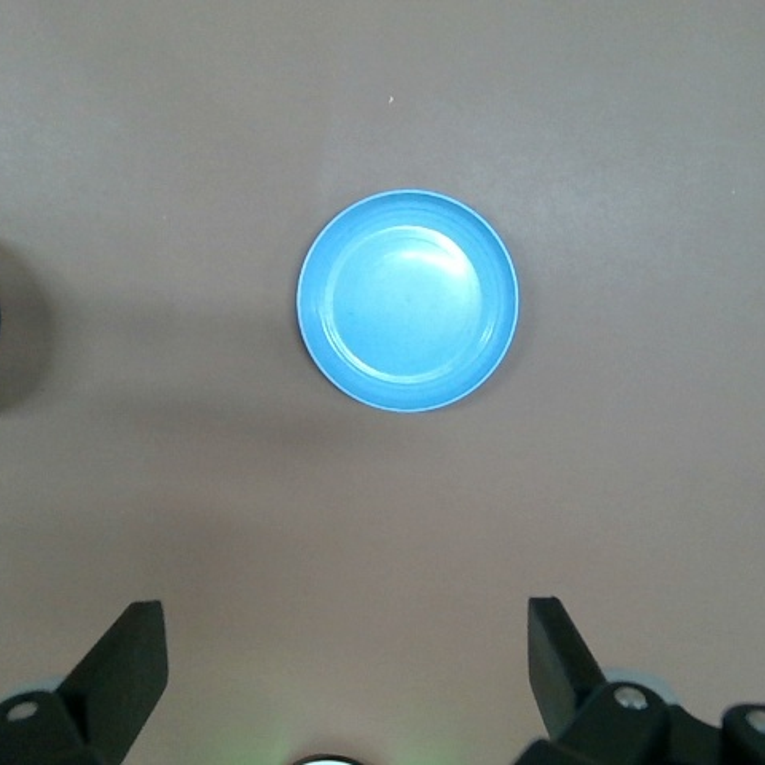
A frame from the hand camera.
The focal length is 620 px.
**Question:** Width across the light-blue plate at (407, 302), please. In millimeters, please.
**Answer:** About 198 mm

